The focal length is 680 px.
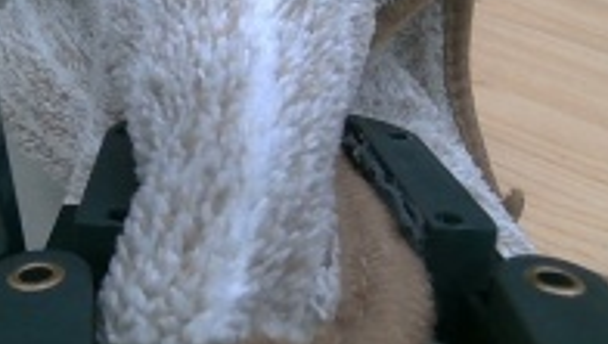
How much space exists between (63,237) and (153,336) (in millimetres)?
19

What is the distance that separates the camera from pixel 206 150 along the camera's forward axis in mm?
78

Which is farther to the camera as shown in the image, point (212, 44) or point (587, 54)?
point (587, 54)

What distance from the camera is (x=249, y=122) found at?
0.08m

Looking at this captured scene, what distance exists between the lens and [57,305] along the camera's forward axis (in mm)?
66

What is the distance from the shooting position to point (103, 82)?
0.345ft

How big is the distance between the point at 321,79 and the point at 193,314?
0.03 metres

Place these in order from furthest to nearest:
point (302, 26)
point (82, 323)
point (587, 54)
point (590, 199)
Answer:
1. point (587, 54)
2. point (590, 199)
3. point (302, 26)
4. point (82, 323)

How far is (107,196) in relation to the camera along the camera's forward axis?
0.08 m

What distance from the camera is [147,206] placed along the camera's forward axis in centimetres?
7.7

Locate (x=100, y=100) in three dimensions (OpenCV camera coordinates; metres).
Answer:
(-0.035, -0.012, 0.111)

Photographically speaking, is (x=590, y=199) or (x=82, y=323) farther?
(x=590, y=199)

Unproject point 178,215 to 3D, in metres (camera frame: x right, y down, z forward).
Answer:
(-0.014, 0.005, 0.075)

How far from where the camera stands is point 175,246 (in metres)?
0.07

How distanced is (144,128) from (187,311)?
0.082 ft

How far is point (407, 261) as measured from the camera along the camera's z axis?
0.277 feet

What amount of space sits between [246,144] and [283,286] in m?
0.02

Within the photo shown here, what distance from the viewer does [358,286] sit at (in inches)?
3.19

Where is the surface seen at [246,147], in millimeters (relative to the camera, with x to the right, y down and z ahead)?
(-7, -3, 78)

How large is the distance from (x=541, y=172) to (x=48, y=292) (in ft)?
0.68

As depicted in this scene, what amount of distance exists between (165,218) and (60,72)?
6.6 cm

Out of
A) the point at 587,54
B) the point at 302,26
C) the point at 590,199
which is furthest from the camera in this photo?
the point at 587,54
